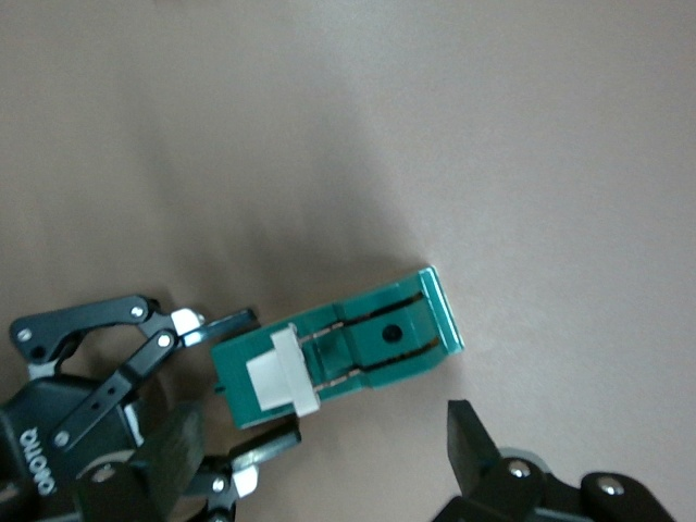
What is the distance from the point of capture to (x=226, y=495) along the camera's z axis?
20.4 centimetres

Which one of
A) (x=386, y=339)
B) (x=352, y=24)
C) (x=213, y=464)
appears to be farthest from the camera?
(x=352, y=24)

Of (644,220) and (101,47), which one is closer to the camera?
(644,220)

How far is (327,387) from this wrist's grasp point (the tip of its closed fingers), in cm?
3.4

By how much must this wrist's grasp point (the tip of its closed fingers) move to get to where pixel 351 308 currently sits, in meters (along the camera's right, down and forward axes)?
(0.011, -0.040, 0.022)

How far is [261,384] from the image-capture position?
184mm

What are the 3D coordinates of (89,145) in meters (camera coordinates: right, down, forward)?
(-0.154, -0.069, 0.246)

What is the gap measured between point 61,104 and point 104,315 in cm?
14.2

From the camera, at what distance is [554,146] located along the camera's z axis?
0.222m

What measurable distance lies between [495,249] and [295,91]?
14.0 centimetres

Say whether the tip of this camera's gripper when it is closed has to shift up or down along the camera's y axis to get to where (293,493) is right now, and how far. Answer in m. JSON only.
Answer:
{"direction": "down", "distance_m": 0.068}

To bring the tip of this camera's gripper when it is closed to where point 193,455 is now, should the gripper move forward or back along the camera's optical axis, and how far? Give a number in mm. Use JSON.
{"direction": "back", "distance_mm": 22}

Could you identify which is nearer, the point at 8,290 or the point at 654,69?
the point at 654,69

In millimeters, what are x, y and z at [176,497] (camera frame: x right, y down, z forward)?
(-54, 73, 129)

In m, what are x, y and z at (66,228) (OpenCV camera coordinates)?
(-0.168, -0.020, 0.246)

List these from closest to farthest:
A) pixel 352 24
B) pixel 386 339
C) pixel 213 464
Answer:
pixel 386 339 < pixel 213 464 < pixel 352 24

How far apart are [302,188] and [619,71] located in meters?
0.179

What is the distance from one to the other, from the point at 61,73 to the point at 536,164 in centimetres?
28.0

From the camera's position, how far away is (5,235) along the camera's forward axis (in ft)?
0.820

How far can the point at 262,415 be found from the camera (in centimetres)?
20.5

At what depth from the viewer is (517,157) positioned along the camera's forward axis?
0.733 feet

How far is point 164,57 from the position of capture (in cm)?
24.3

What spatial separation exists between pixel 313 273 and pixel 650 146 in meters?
0.189

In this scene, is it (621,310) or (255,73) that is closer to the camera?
(621,310)

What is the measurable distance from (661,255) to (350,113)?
0.590 ft

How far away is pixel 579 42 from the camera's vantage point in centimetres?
22.1

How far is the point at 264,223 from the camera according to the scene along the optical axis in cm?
23.5
